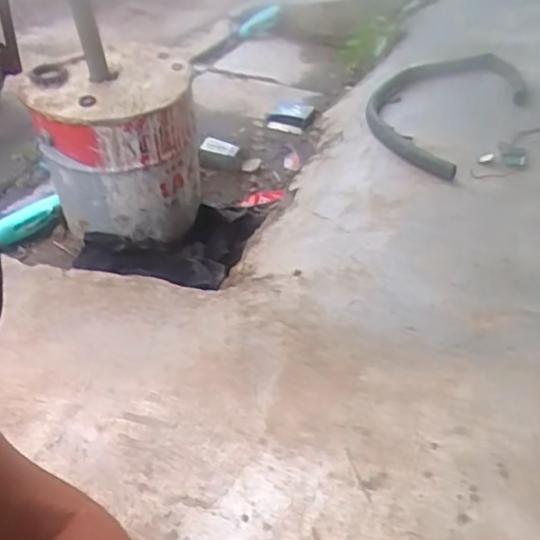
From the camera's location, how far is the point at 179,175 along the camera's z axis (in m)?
1.122

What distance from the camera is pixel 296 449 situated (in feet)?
2.032

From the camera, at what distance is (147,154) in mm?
1047

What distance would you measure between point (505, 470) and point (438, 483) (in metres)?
0.070

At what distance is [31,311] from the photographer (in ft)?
3.025

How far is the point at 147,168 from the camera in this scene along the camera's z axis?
3.482 feet

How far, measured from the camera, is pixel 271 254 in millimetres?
1037

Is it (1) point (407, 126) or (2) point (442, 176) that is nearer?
(2) point (442, 176)

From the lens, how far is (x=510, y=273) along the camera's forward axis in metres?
0.878

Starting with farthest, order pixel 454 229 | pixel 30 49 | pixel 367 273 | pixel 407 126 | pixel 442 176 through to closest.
1. pixel 30 49
2. pixel 407 126
3. pixel 442 176
4. pixel 454 229
5. pixel 367 273

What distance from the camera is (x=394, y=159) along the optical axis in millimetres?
1172

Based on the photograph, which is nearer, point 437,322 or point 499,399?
point 499,399

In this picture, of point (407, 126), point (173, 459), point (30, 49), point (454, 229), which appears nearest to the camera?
point (173, 459)

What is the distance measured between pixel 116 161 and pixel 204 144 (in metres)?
0.603

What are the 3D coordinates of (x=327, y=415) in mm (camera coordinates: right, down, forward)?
(62, 157, 653)

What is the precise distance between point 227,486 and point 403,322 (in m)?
0.316

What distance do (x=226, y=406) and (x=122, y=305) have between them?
304mm

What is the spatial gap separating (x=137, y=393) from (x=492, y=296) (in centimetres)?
48.7

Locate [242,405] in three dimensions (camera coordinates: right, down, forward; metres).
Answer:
(-0.031, 0.152, 0.680)

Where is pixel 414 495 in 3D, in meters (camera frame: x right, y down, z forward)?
(0.137, 0.213, 0.571)

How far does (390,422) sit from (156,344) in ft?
1.089

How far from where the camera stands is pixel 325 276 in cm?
88.1

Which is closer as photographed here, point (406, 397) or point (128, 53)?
point (406, 397)
